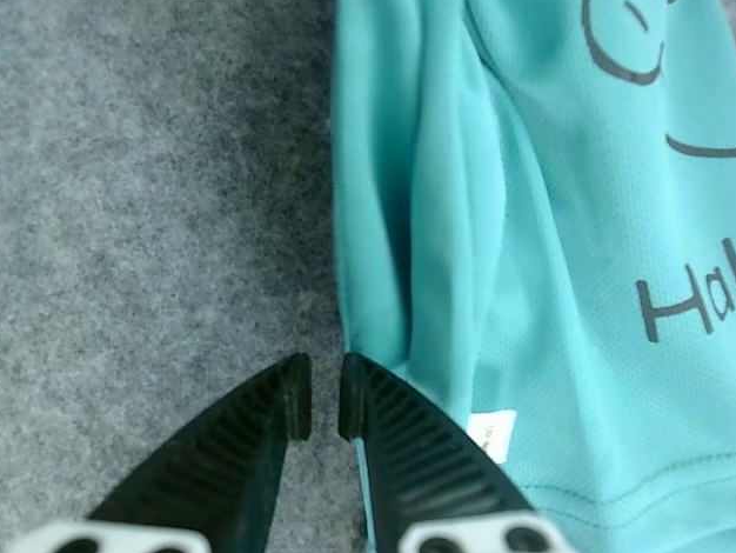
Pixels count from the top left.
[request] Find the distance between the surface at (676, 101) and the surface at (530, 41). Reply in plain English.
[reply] The direct distance between the surface at (676, 101) and the surface at (530, 41) works out to 0.048 m.
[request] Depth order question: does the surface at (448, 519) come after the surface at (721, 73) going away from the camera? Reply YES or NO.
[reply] NO.
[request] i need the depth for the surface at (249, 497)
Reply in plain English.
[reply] From the viewpoint of this photo, the surface at (249, 497) is 0.085 m away.
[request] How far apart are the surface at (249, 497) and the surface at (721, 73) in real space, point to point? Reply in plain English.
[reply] The distance of the surface at (249, 497) from the surface at (721, 73) is about 0.159 m.
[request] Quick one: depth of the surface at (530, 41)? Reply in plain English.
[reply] In this image, the depth of the surface at (530, 41) is roughly 0.133 m.
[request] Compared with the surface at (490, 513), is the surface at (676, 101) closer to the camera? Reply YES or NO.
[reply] NO.
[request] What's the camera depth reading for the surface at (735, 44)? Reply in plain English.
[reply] The surface at (735, 44) appears at a camera distance of 0.150 m.
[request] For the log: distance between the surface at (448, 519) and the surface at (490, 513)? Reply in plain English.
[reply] The direct distance between the surface at (448, 519) and the surface at (490, 513) works out to 0.007 m.
